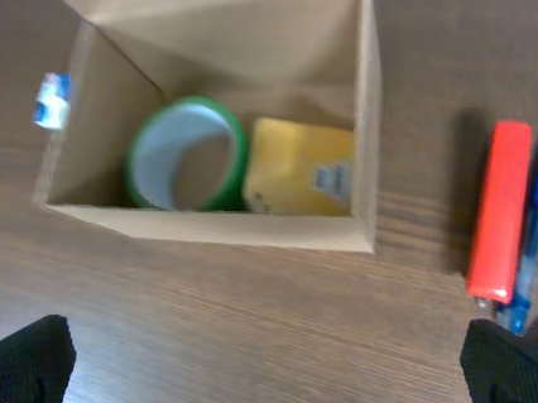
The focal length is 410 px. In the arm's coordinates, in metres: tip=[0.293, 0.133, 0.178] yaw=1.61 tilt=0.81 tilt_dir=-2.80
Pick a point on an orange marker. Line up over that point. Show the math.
Orange marker: pixel (495, 248)
Spot straight below the gripper: (355, 331)
Offset right in the image ≈ 0.082 m
Offset up in the image ≈ 0.045 m
Image right, in the arm's axes = (cos(yaw), sin(yaw)) = (cos(1.61), sin(1.61)) = (-0.039, 0.999)
Image up, in the arm's axes = (-sin(yaw), cos(yaw)) = (-0.999, -0.039)
Move = offset right × image right + offset up × image up = 0.082 × (-0.039, 0.999) + 0.045 × (-0.999, -0.039) = (-0.048, 0.080) m
New position = tip + move = (0.293, 0.133) + (-0.048, 0.080) = (0.245, 0.213) m
Length of the move = √((-0.048)² + 0.080²) = 0.093 m
Lined up already (within 0.02 m)? 0.093 ≥ 0.02, so no
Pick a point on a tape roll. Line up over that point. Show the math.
Tape roll: pixel (195, 121)
Spot straight below the gripper: (355, 331)
Offset right in the image ≈ -0.109 m
Offset up in the image ≈ 0.150 m
Image right, in the arm's axes = (cos(yaw), sin(yaw)) = (cos(1.61), sin(1.61)) = (-0.039, 0.999)
Image up, in the arm's axes = (-sin(yaw), cos(yaw)) = (-0.999, -0.039)
Move = offset right × image right + offset up × image up = -0.109 × (-0.039, 0.999) + 0.150 × (-0.999, -0.039) = (-0.146, -0.115) m
New position = tip + move = (0.293, 0.133) + (-0.146, -0.115) = (0.147, 0.018) m
Length of the move = √((-0.146)² + (-0.115)²) = 0.186 m
Lined up already (within 0.02 m)? 0.186 ≥ 0.02, so no
